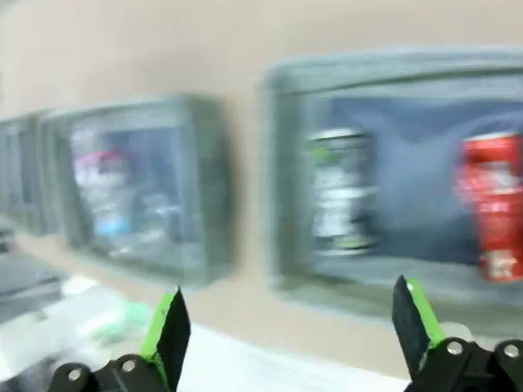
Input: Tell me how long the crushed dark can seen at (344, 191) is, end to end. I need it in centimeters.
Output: close to 12.7 cm
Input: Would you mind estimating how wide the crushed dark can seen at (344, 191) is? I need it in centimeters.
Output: I'd put it at 6.2 cm.
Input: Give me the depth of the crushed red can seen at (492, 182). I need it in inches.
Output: Maybe 11.4 in.
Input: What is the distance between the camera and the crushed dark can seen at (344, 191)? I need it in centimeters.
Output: 37.2 cm or so.
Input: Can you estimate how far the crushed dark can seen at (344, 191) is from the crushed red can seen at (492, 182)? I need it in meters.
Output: I get 0.145 m.
